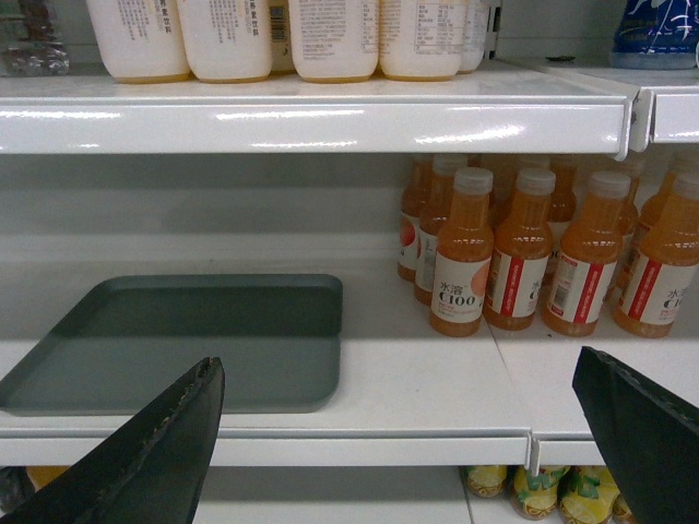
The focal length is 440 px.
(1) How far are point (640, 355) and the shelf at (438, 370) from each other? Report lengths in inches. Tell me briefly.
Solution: Looks like 9.5 inches.
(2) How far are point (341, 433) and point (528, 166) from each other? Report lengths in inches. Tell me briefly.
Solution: Looks like 14.3 inches.
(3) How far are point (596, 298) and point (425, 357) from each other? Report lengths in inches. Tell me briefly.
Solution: Looks like 8.3 inches.
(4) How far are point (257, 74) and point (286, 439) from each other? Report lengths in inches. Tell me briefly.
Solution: Looks like 12.4 inches.
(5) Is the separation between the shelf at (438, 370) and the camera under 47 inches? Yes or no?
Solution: Yes.
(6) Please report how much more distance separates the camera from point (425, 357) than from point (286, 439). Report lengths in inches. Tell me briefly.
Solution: Point (425, 357) is 3.6 inches farther back.
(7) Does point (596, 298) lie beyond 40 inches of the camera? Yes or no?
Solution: No.
